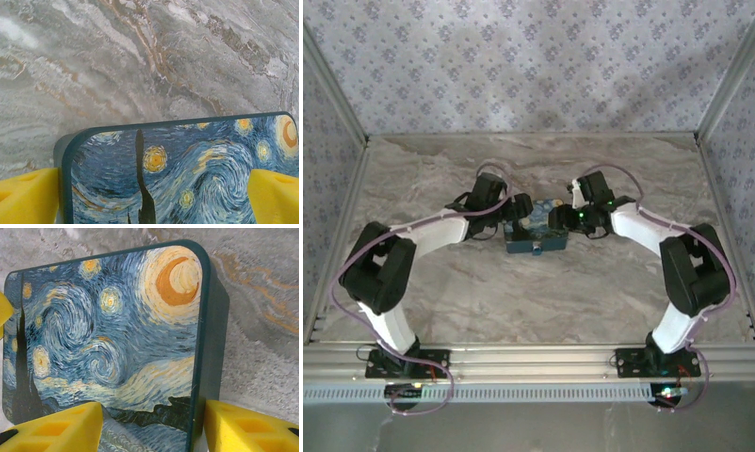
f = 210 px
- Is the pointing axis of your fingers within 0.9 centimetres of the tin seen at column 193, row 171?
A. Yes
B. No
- B. No
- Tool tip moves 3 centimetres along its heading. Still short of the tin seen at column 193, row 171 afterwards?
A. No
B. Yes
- A. No
